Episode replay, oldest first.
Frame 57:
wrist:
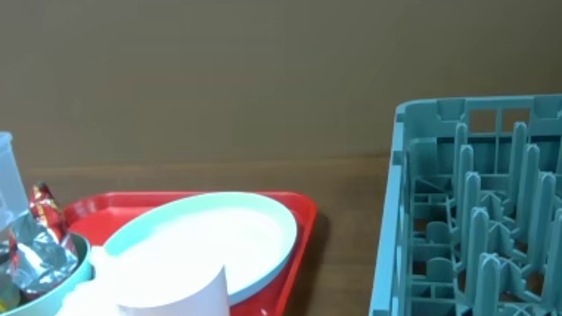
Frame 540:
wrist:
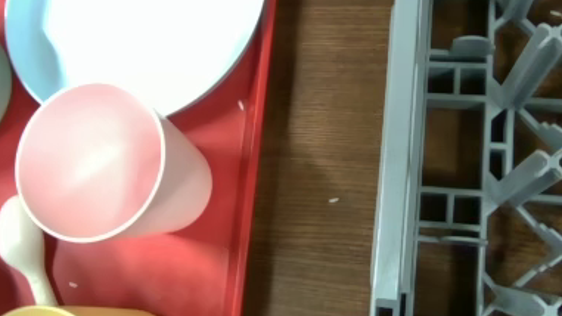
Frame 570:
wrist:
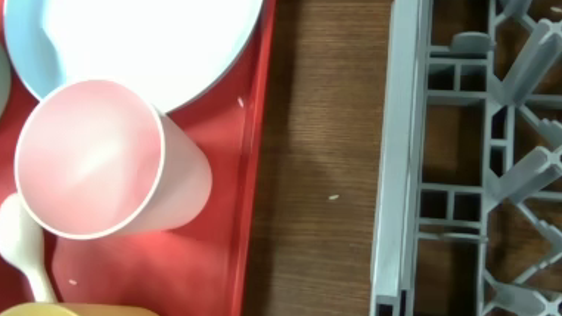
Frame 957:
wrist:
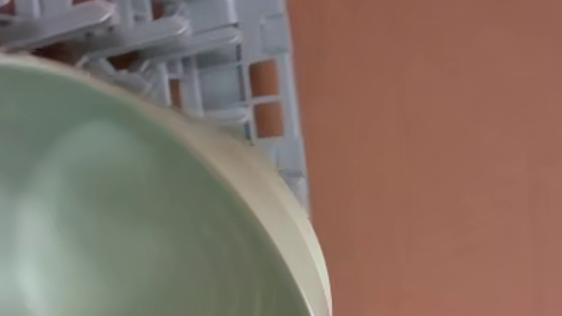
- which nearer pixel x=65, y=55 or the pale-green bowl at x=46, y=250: The pale-green bowl at x=46, y=250
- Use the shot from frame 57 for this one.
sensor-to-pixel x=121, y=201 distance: 22.8 inches
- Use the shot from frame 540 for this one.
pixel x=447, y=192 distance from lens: 9.7 inches
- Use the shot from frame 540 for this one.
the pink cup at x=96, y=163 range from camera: 11.0 inches
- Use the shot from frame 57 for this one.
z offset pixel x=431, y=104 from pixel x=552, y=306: 6.9 inches
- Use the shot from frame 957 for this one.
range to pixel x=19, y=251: 5.5 inches
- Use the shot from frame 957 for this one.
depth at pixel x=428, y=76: 15.2 inches
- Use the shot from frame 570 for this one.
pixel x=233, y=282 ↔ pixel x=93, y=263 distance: 3.7 inches
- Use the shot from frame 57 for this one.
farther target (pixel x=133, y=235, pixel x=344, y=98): Pixel x=344, y=98
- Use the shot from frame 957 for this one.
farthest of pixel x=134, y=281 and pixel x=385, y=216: Pixel x=385, y=216
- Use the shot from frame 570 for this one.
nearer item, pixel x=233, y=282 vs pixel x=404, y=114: Pixel x=404, y=114
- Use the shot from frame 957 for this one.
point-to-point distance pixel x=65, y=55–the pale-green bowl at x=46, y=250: 7.9 inches
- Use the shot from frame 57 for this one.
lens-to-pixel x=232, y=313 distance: 15.0 inches
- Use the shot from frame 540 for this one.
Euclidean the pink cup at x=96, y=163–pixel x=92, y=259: 2.8 inches
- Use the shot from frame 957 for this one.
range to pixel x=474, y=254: 14.9 inches
